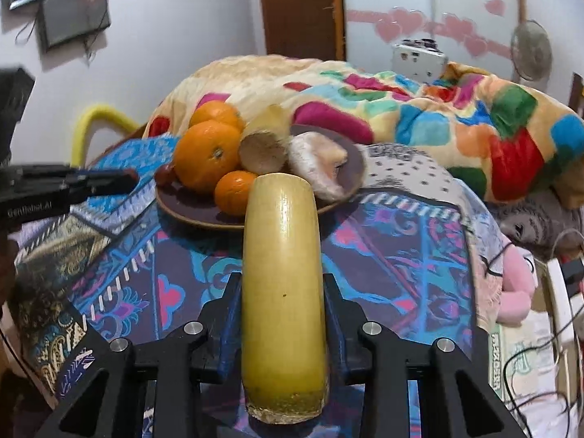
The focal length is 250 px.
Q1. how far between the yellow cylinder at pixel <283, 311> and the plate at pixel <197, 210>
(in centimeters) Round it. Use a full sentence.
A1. The actual distance between the yellow cylinder at pixel <283, 311> and the plate at pixel <197, 210> is close to 13 centimeters.

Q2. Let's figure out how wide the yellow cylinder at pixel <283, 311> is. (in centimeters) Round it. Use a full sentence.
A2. To grasp the yellow cylinder at pixel <283, 311>, the gripper must open about 3 centimeters.

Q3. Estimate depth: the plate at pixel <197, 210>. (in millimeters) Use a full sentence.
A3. The plate at pixel <197, 210> has a depth from the camera of 192 millimeters.

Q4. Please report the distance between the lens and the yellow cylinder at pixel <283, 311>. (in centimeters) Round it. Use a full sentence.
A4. Relative to the camera, the yellow cylinder at pixel <283, 311> sits at a depth of 9 centimeters.

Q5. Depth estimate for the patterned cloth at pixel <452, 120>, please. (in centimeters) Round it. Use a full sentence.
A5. From the viewpoint of this photo, the patterned cloth at pixel <452, 120> is 42 centimeters away.

